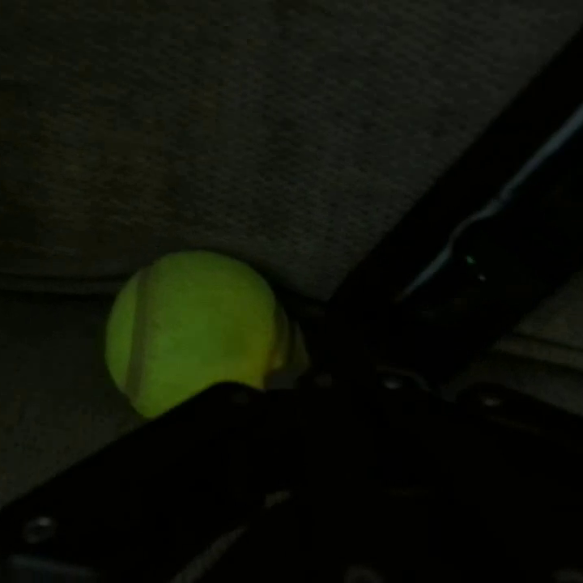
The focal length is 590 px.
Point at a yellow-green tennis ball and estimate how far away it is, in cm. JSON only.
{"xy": [196, 324], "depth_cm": 17.9}
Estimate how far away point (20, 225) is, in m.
0.211
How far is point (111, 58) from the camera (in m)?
0.176
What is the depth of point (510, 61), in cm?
16.3
